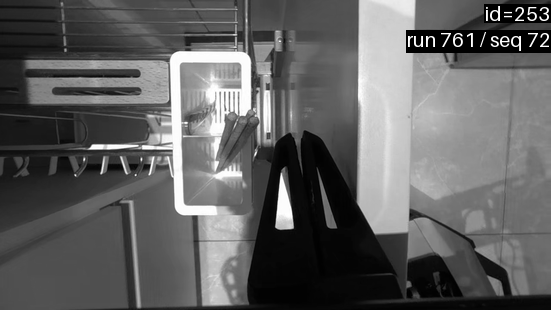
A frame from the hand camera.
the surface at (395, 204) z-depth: 10.3 cm.
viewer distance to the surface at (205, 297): 93.6 cm.
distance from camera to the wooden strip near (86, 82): 29.8 cm.
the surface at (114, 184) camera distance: 47.0 cm.
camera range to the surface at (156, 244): 53.1 cm.
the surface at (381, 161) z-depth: 10.3 cm.
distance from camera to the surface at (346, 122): 11.5 cm.
